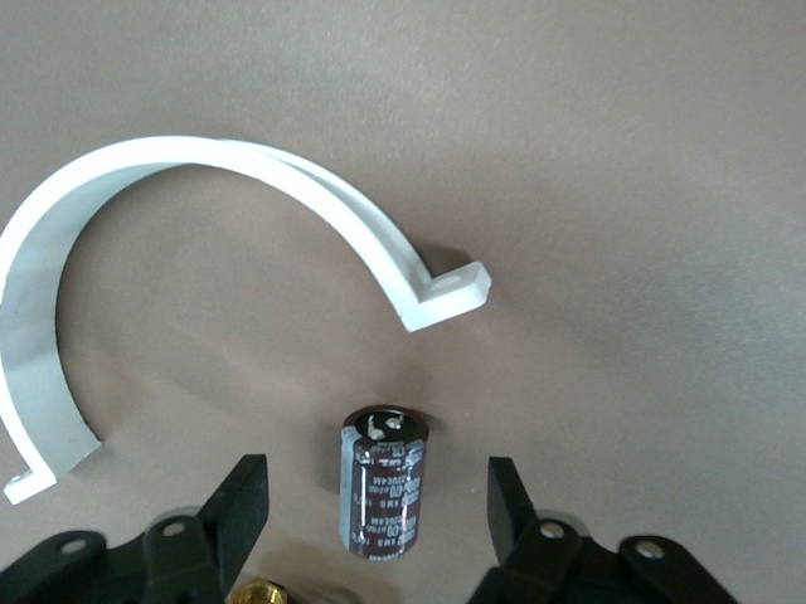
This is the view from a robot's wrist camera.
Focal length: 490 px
Consider two statements: the dark brown cylindrical electrolytic capacitor is to the right of the white curved plastic strip, and the dark brown cylindrical electrolytic capacitor is to the left of the white curved plastic strip. Which statement holds, the second claim or the first claim?

The first claim

To move the white curved plastic strip toward the middle of the image, do I slide it right or left?

Right

